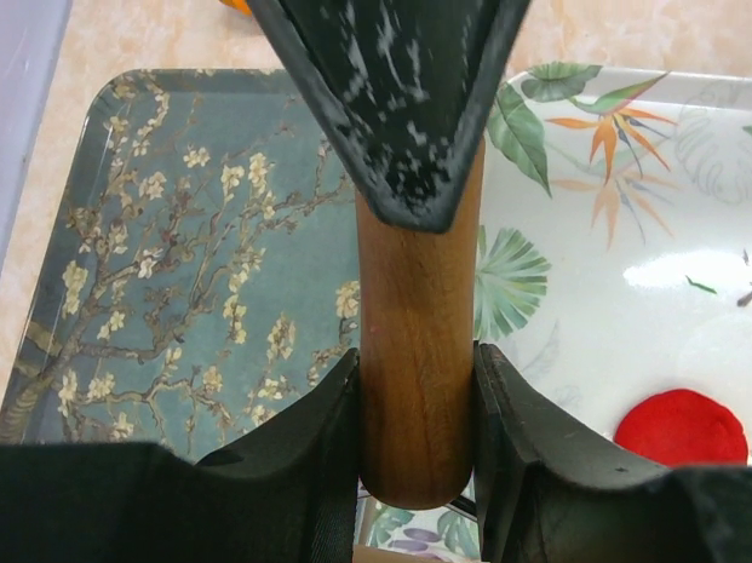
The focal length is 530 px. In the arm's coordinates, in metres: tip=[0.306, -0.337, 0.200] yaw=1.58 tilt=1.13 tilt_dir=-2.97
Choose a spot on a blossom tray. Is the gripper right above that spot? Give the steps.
Blossom tray: at (145, 242)
Spot straight below the gripper: (425, 358)
Offset right in the picture ≈ -0.282 m
Offset up in the picture ≈ 0.115 m
Picture right, in the arm's axes = (cos(yaw), sin(yaw)) = (cos(1.58), sin(1.58)) = (-0.009, 1.000)
Picture up, in the arm's axes = (-sin(yaw), cos(yaw)) = (-1.000, -0.009)
Move = offset right × picture right + offset up × picture up = -0.282 × (-0.009, 1.000) + 0.115 × (-1.000, -0.009) = (-0.112, -0.283) m
New position = tip + move = (0.306, -0.337) + (-0.112, -0.283) = (0.194, -0.620) m
Distance to move = √((-0.112)² + (-0.283)²) = 0.304 m
Lined up (within 0.02 m)? 0.304 ≥ 0.02, so no
